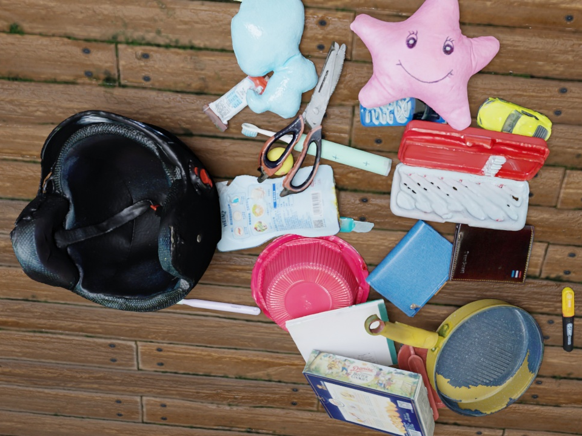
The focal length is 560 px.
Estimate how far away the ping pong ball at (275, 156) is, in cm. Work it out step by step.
Opposite edges: (280, 146), (280, 176)
Real span across the line of sight ≈ 4.3 cm
Span in pixels = 176 - 146 = 30 px
Depth = focal length × real span / span in pixels = 560 × 4.3 / 30 = 80.3 cm
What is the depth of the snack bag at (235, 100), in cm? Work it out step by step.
Opposite edges: (265, 76), (216, 126)
Real span across the line of sight ≈ 9.9 cm
Span in pixels = √((265 - 216)² + (126 - 76)²) = 70 px
Depth = focal length × real span / span in pixels = 560 × 9.9 / 70 = 79.2 cm
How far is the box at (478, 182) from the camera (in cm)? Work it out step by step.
Opposite edges: (398, 149), (541, 168)
Real span across the line of sight ≈ 20.5 cm
Span in pixels = √((541 - 398)² + (168 - 149)²) = 144 px
Depth = focal length × real span / span in pixels = 560 × 20.5 / 144 = 79.7 cm
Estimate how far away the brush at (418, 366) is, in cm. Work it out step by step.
Opposite edges: (412, 346), (435, 420)
Real span across the line of sight ≈ 13.0 cm
Span in pixels = √((435 - 412)² + (420 - 346)²) = 77 px
Depth = focal length × real span / span in pixels = 560 × 13.0 / 77 = 94.5 cm
